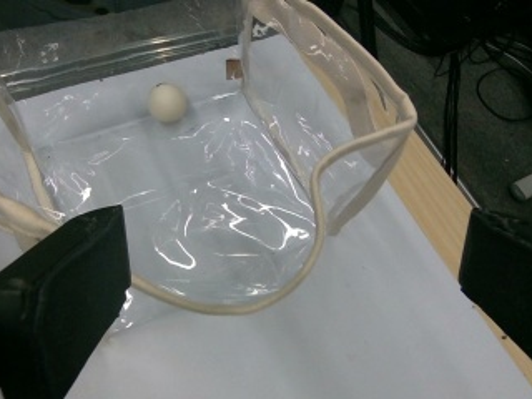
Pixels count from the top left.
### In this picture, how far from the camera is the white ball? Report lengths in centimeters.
39.9cm.

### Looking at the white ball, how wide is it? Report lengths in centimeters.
4.2cm.

